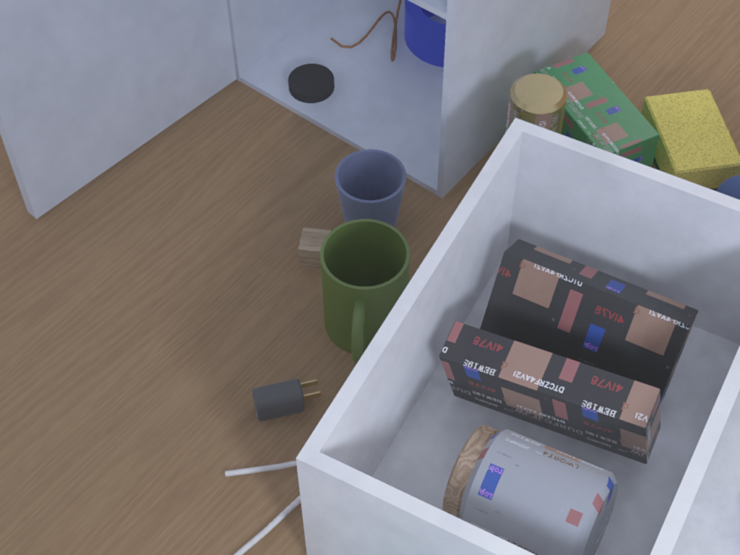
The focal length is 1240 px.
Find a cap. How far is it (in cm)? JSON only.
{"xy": [311, 83], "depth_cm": 132.6}
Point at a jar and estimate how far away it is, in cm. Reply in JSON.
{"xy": [530, 493], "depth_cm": 92.3}
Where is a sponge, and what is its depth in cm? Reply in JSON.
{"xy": [691, 138], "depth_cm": 124.1}
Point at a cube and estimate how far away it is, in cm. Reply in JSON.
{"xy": [311, 247], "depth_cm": 117.8}
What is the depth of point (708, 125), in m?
1.252
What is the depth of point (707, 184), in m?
1.237
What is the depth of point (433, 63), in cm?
135.5
